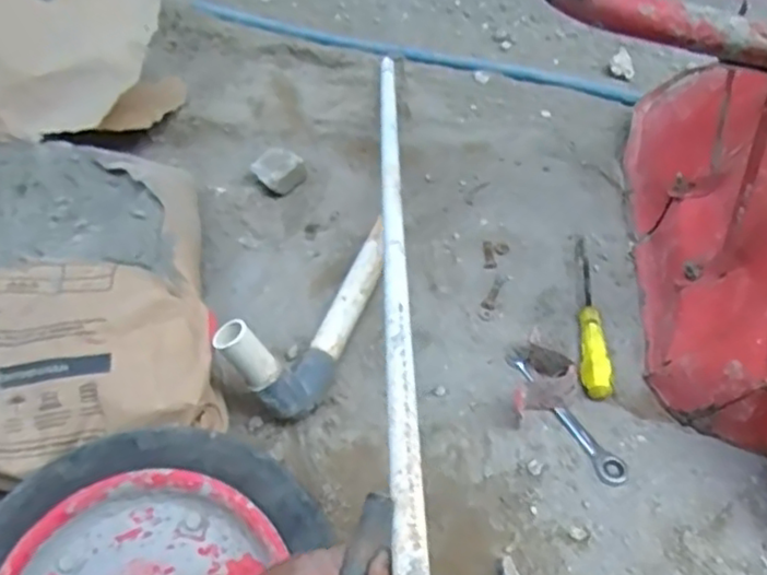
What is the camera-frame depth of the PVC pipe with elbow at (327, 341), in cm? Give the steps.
Edge pixels: (213, 345), (381, 227)
True span parallel to the image plane ~ 21.0 cm
Span in pixels = sqrt((381 - 213)**2 + (345 - 227)**2) = 205 px
Focal length ~ 700 px
Distance = focal length * true span / span in pixels = 700 * 21.0 / 205 = 71.7 cm
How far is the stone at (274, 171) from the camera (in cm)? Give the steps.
Edge pixels: (265, 151), (297, 185)
True span parallel to the image plane ~ 6.0 cm
Span in pixels = sqrt((297 - 265)**2 + (185 - 151)**2) = 47 px
Distance = focal length * true span / span in pixels = 700 * 6.0 / 47 = 89.4 cm
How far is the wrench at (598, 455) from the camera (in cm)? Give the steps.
Edge pixels: (506, 359), (624, 483)
True span parallel to the image plane ~ 16.8 cm
Span in pixels = sqrt((624 - 506)**2 + (483 - 359)**2) = 171 px
Distance = focal length * true span / span in pixels = 700 * 16.8 / 171 = 68.8 cm
